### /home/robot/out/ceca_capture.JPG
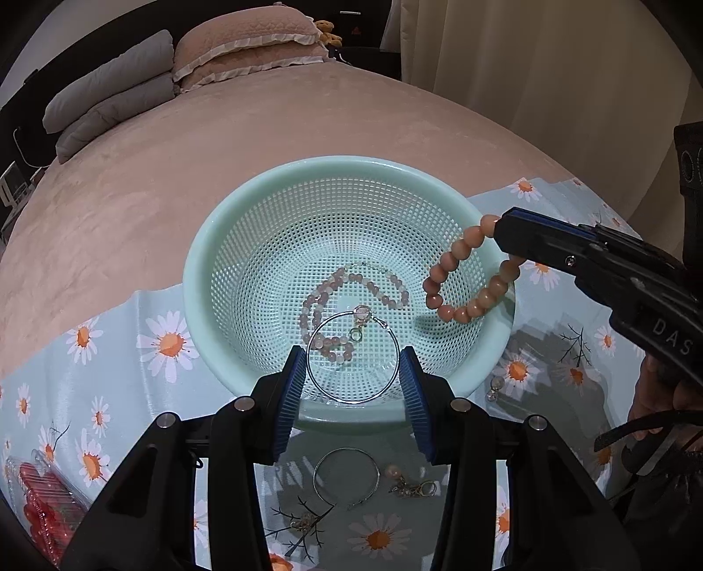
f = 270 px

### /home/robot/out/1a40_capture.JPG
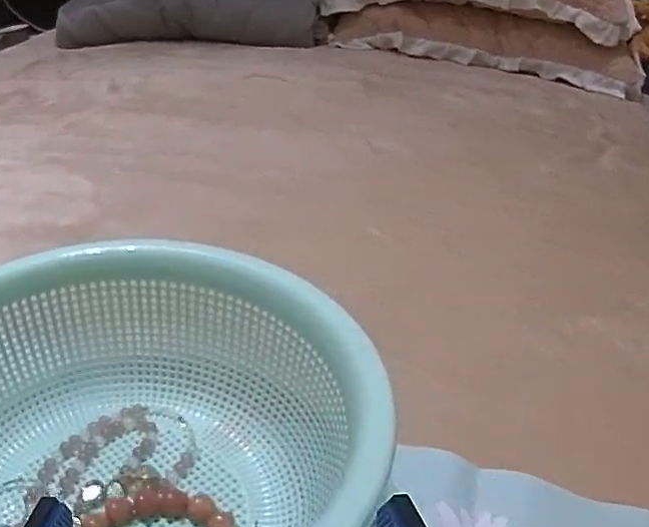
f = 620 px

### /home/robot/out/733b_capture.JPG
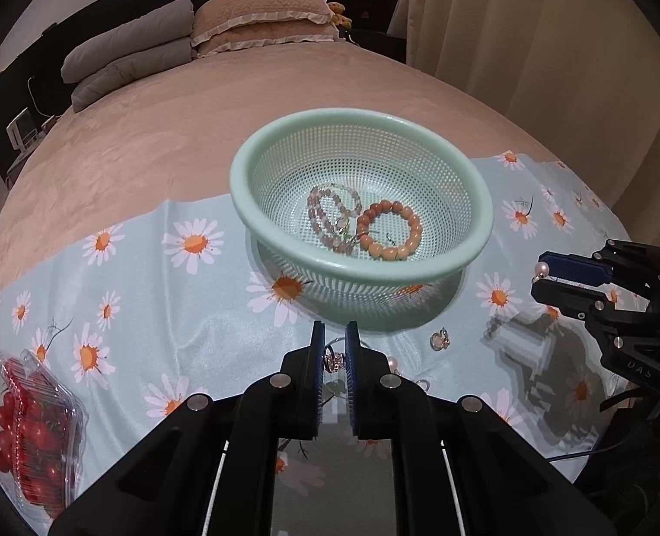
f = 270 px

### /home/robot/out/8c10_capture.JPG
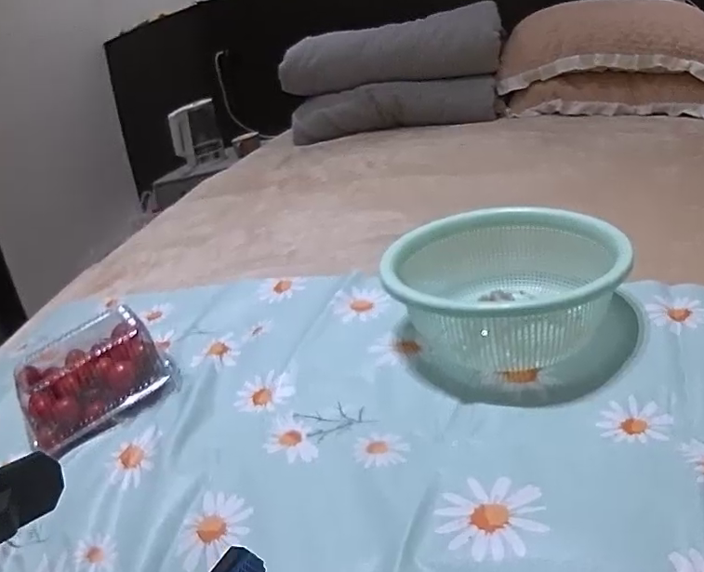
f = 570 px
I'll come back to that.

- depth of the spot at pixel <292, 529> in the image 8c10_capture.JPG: 13.0 inches
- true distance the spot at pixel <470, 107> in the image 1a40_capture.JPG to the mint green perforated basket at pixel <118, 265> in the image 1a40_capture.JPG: 27.7 inches
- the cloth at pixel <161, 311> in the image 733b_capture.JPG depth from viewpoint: 7.2 inches
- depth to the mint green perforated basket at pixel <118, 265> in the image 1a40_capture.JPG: 11.0 inches
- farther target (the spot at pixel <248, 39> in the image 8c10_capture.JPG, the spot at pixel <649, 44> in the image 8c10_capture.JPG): the spot at pixel <248, 39> in the image 8c10_capture.JPG
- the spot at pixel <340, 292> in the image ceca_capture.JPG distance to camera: 8.8 inches
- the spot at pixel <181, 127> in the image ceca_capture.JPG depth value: 18.0 inches
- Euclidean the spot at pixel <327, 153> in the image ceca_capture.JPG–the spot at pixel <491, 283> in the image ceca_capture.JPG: 12.2 inches
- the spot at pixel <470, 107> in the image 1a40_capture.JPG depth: 34.2 inches
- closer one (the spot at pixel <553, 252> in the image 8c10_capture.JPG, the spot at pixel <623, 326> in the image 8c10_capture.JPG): the spot at pixel <623, 326> in the image 8c10_capture.JPG
